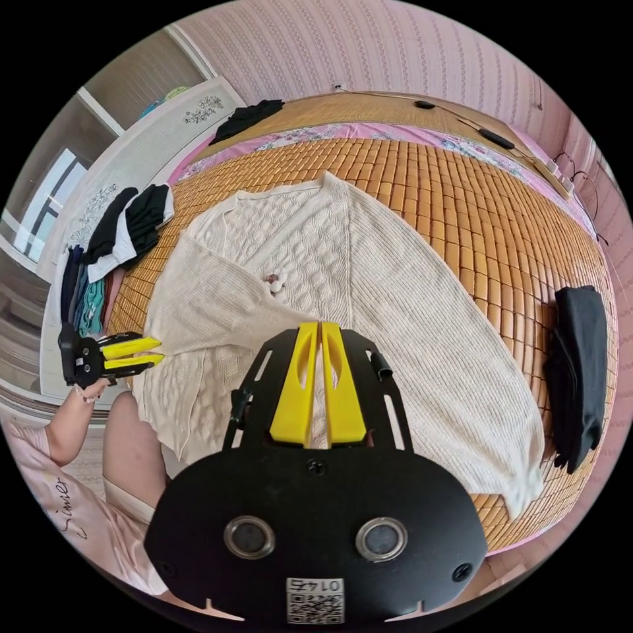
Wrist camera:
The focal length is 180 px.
Q: What is the Euclidean distance between pixel (x=429, y=270) and pixel (x=387, y=301)? (in cm)
A: 7.9
Q: What is the Euclidean distance between pixel (x=361, y=397) and pixel (x=335, y=467)? (in cm)
A: 3.1
Q: What is the Euclidean distance between pixel (x=207, y=352) and pixel (x=433, y=342)? (in cm)
A: 31.3
Q: How far does the camera sit from pixel (x=207, y=352)? (in cm)
A: 25.6
Q: does pixel (x=429, y=270) exceed 10 cm in distance from the camera
A: Yep
Q: Depth estimate for pixel (x=387, y=301), please. (in cm)
A: 21.1
Q: Report the depth value at pixel (x=433, y=342). (in cm)
A: 18.7
Q: I want to know how far pixel (x=368, y=300) is from the camera. (in cm)
A: 21.7
